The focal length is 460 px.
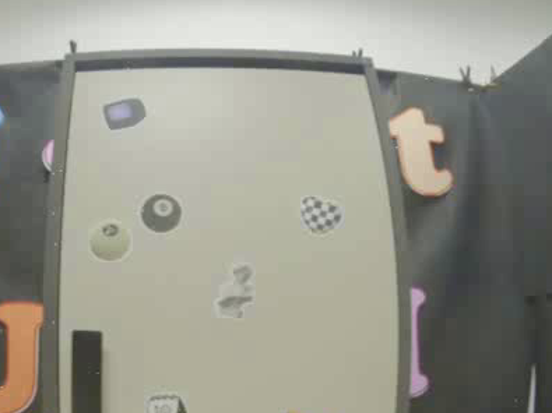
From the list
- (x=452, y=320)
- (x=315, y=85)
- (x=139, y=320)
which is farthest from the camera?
(x=452, y=320)

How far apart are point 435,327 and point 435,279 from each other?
0.138 meters

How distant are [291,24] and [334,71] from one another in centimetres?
129.0

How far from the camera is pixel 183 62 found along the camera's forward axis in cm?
52.9

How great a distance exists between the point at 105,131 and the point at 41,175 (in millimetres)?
628

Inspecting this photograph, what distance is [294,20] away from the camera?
1702 millimetres

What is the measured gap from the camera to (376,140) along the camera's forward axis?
0.540m

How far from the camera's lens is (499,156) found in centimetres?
128.1

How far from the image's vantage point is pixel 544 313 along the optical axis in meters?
1.073

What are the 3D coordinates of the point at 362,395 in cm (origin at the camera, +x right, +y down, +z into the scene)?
(10.1, 21.9, 43.8)

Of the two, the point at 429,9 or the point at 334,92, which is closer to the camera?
the point at 334,92

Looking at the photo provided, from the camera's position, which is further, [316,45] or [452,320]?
[316,45]

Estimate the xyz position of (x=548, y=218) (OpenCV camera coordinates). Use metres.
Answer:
(0.755, 0.009, 1.093)

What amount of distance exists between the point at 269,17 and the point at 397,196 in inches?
57.70

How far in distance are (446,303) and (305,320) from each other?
81.3cm

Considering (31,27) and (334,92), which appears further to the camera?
(31,27)

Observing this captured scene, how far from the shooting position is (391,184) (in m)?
0.523

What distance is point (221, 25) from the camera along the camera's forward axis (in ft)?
5.507

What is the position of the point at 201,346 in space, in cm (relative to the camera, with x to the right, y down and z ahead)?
(-6.8, 15.5, 42.0)

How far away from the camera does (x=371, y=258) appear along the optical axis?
485 millimetres

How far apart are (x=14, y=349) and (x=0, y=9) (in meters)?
1.755

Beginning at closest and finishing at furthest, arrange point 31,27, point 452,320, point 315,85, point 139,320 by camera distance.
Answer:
point 139,320
point 315,85
point 452,320
point 31,27

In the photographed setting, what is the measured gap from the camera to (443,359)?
1.082 m
